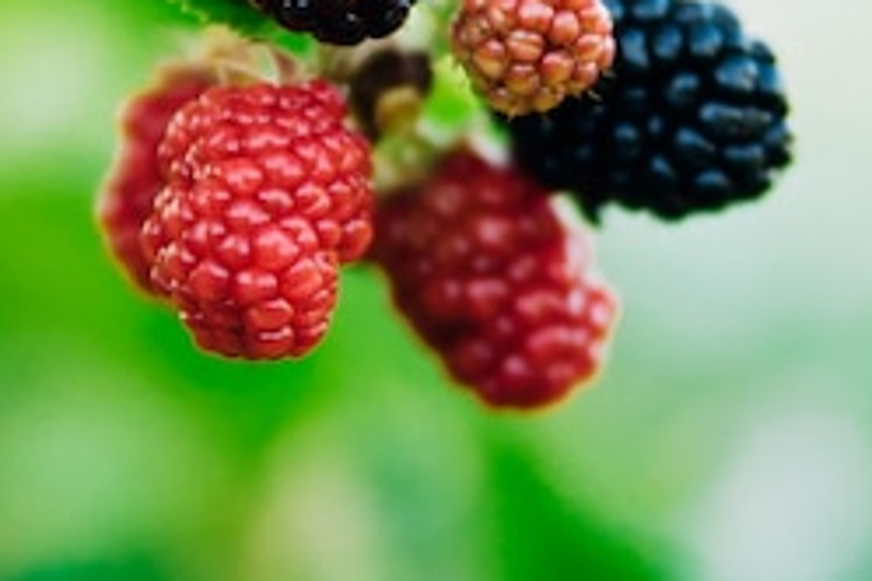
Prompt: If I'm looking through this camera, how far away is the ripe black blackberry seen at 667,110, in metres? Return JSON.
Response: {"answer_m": 0.262}

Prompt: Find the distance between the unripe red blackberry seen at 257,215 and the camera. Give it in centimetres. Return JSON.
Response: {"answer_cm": 24.2}

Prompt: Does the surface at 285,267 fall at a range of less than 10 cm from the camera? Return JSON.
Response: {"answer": false}

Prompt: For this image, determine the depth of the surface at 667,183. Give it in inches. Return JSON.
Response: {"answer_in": 10.4}

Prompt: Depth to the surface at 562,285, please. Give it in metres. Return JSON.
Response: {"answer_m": 0.274}

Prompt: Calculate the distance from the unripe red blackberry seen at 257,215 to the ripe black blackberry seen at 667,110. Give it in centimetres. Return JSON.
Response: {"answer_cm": 3.8}

